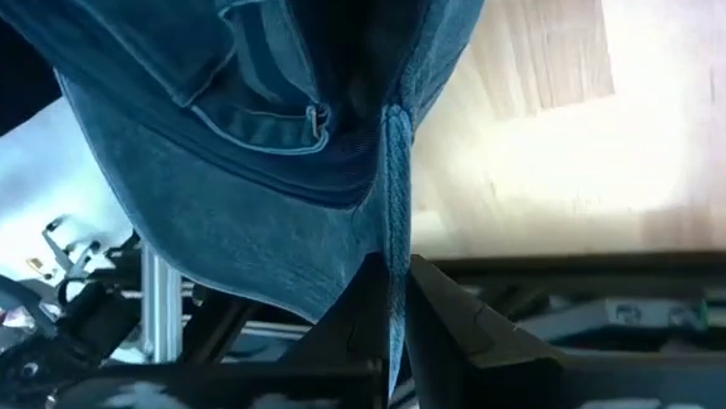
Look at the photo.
1. Which is more close to camera, pixel (495, 180) or pixel (673, 73)?
pixel (673, 73)
2. Which is more close to camera, pixel (573, 213) or pixel (632, 28)?
pixel (632, 28)
3. Which is more close to camera, pixel (313, 344) or pixel (521, 14)?
pixel (313, 344)
4. what is distance between pixel (521, 14) and pixel (632, 28)
A rough figure will do.
about 3 centimeters
